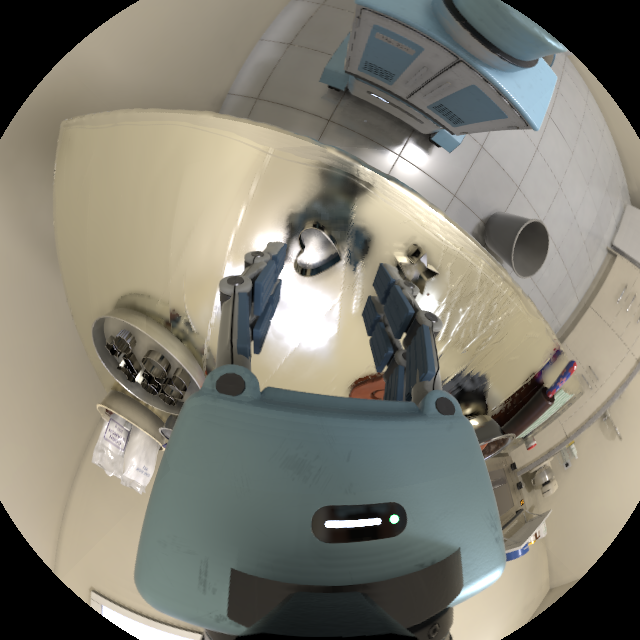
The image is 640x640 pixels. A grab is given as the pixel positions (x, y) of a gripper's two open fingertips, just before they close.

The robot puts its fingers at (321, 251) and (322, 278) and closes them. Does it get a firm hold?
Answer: Yes

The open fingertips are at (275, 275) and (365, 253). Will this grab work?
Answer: Yes

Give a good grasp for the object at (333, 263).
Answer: [[283, 273], [356, 257]]

